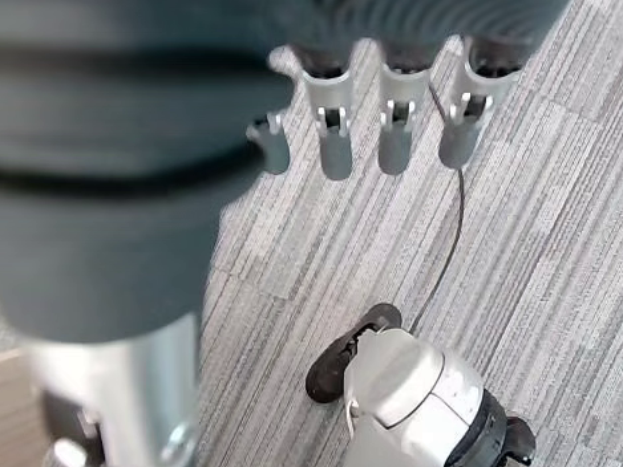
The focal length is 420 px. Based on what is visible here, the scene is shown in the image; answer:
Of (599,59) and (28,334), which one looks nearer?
(28,334)

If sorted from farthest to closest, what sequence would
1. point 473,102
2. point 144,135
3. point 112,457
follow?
point 473,102, point 112,457, point 144,135

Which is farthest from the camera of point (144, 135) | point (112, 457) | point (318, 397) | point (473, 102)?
point (318, 397)

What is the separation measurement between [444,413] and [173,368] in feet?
0.99

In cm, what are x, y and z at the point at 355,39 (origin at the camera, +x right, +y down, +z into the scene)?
(0.8, -3.6, 8.4)

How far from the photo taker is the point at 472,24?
0.08 m

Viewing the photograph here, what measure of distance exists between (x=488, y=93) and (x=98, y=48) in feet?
0.43

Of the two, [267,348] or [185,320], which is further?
[267,348]

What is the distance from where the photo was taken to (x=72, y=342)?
0.176ft

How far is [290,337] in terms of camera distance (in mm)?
605

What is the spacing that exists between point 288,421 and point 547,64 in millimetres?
638

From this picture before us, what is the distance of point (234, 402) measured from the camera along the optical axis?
1.999 ft

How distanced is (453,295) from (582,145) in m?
0.28

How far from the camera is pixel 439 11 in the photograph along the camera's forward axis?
0.240 feet

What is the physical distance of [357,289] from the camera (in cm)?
60.3

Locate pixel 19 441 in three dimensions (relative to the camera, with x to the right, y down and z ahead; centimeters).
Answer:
(-39.6, 28.2, 54.7)

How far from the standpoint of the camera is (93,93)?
4.1cm

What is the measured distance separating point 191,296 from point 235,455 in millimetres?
654

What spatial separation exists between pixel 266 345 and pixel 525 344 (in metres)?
0.39

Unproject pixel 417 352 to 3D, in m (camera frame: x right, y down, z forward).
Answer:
(0.087, 0.098, 0.336)

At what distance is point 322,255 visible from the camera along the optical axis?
0.60m

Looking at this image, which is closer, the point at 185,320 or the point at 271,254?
the point at 185,320

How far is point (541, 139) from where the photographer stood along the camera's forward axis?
61.8cm
